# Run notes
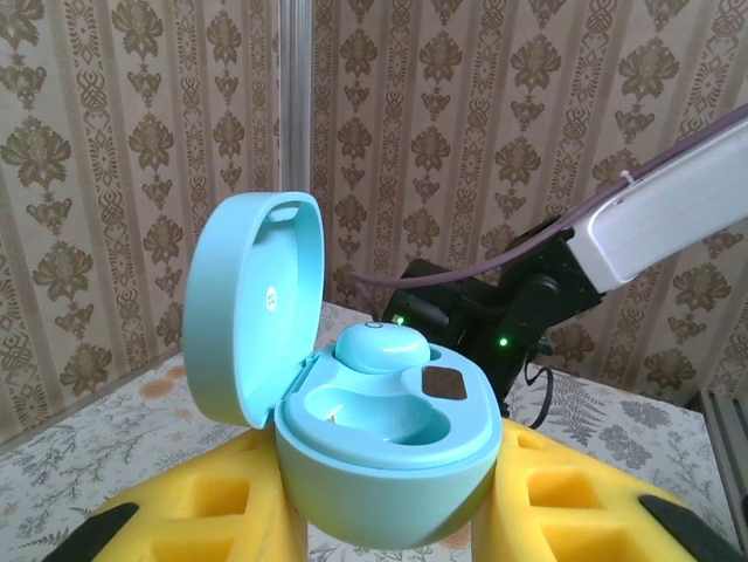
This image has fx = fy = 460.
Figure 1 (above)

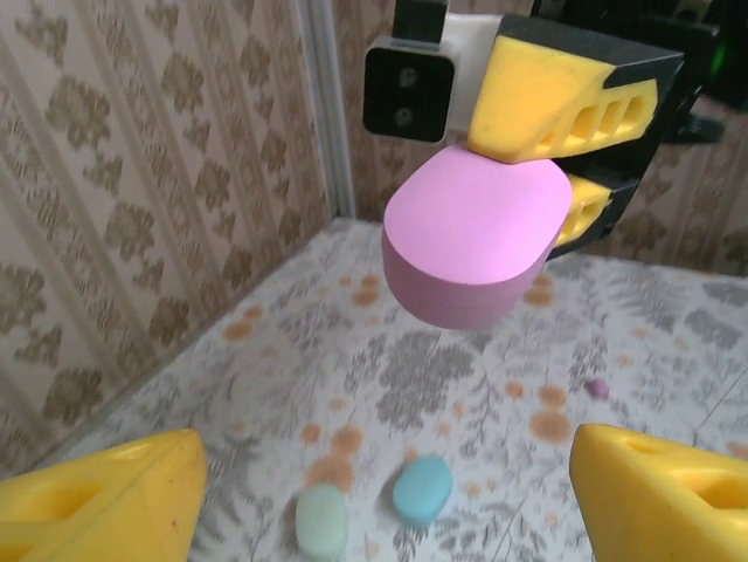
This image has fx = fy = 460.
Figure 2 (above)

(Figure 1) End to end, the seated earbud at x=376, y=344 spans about 0.021 m.
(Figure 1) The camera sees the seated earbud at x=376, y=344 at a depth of 0.097 m.
